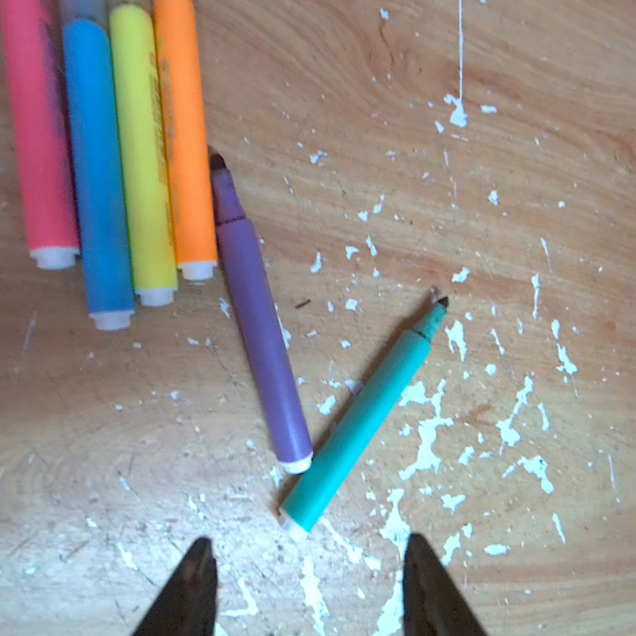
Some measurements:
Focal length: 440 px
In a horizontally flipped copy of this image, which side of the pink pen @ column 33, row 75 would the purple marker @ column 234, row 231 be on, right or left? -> left
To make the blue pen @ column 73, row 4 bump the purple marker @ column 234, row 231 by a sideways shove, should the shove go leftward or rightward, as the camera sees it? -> rightward
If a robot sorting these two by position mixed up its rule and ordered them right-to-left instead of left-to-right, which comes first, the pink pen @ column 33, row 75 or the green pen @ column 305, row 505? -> the green pen
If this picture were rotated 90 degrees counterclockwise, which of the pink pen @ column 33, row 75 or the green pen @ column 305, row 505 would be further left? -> the pink pen
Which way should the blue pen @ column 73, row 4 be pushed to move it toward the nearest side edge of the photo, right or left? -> left
